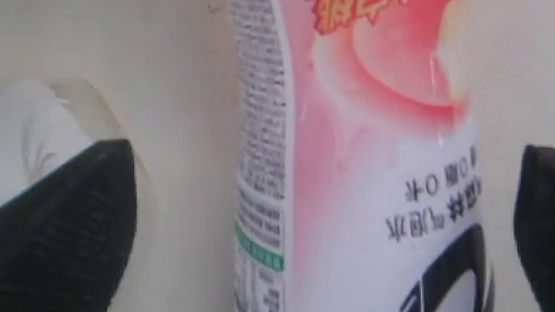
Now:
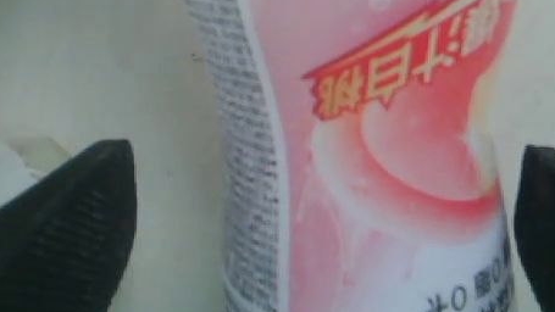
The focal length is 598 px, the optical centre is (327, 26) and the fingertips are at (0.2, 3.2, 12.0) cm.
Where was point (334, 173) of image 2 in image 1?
[331, 79]
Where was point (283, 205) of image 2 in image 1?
[289, 107]
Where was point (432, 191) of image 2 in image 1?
[410, 95]
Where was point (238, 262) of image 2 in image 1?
[251, 161]
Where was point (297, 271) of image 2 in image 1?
[300, 161]
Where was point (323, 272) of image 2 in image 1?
[322, 162]
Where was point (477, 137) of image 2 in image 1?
[447, 52]
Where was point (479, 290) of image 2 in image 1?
[449, 180]
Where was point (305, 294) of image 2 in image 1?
[307, 180]
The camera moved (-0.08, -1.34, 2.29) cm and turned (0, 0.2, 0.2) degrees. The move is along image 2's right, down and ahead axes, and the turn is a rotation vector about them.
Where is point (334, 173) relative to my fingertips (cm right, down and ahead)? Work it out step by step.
Match in image 1: (331, 79)
Lens distortion: small
With the camera's turn undone = (331, 79) rotated by (0, -0.2, -0.2) degrees = (329, 79)
Parallax in y = 79 - 173 = -94 px
Pixels from centre = 79 - 26 = 53 px
Depth = (focal length * move down - pixels from centre * move ahead) / parallax = (598 * (-1.34) - 53 * 2.29) / (-94) = (-801.32 - 121.37) / (-94) = -922.69 / (-94) = 9.8 cm
Right of the camera = (x - centre x) * depth / focal length = (334 - 327) * 9.8 / 598 = 0.1 cm
Down from the camera = (y - centre y) * depth / focal length = (173 - 26) * 9.8 / 598 = 2.4 cm
Offset = (right, down, depth) - fingertips = (0.1, 2.4, 9.8) - (0.2, 3.2, 12.0) = (-0.1, -0.8, -2.2) cm
Between the fingers? maybe
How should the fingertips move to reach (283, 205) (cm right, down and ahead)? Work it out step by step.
Match in image 1: (289, 107)
Lens distortion: small
With the camera's turn undone = (289, 107) rotated by (0, -0.2, -0.2) degrees = (287, 107)
Parallax in y = 107 - 205 = -98 px
Pixels from centre = 107 - 26 = 81 px
Depth = (focal length * move down - pixels from centre * move ahead) / parallax = (598 * (-1.34) - 81 * 2.29) / (-98) = (-801.32 - 185.49) / (-98) = -986.81 / (-98) = 10.1 cm
Right of the camera = (x - centre x) * depth / focal length = (283 - 327) * 10.1 / 598 = -0.7 cm
Down from the camera = (y - centre y) * depth / focal length = (205 - 26) * 10.1 / 598 = 3.0 cm
Offset = (right, down, depth) - fingertips = (-0.7, 3.0, 10.1) - (0.2, 3.2, 12.0) = (-0.9, -0.2, -1.9) cm
Between the fingers? yes
